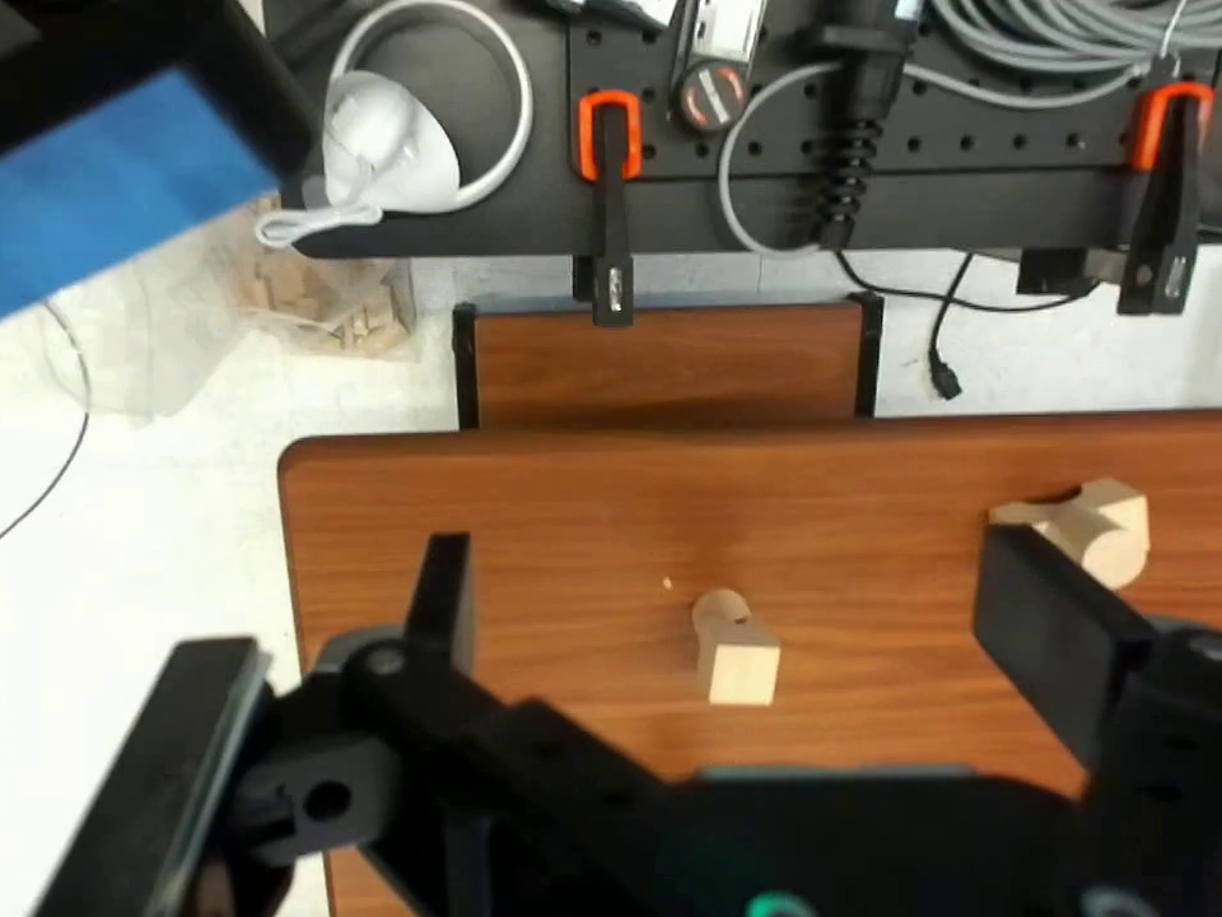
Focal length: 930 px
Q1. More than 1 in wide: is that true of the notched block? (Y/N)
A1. Y

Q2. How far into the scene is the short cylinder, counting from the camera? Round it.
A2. 19 in

